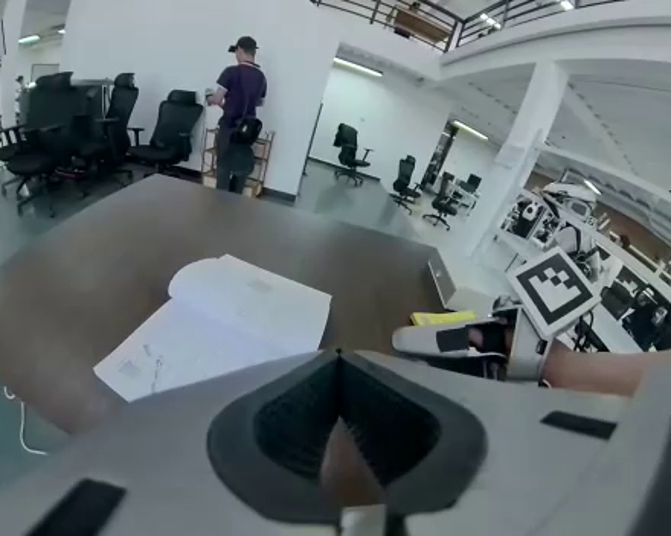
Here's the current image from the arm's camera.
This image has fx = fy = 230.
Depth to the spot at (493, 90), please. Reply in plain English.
2.82 meters from the camera.

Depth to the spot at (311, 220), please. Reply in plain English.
0.80 meters from the camera.

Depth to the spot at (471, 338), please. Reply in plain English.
0.19 meters from the camera.

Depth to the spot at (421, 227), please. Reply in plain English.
3.97 meters from the camera.

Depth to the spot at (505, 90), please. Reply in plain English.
2.52 meters from the camera.

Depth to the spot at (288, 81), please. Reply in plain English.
1.96 meters from the camera.

